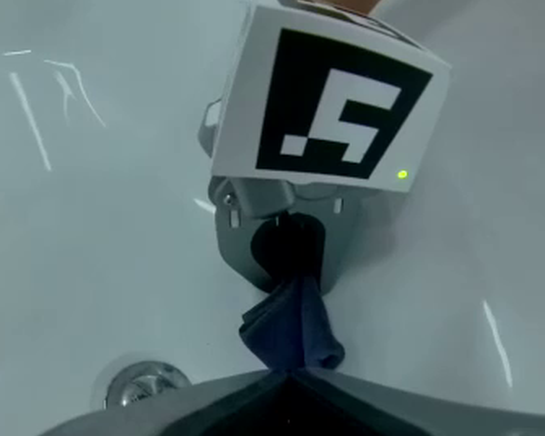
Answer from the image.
At which pixel can you see the cloth, and how far away, in cm? Not visible? Then just say "none". [293, 324], 16.7cm
Can you see the drain? True or false? true
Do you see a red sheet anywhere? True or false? false
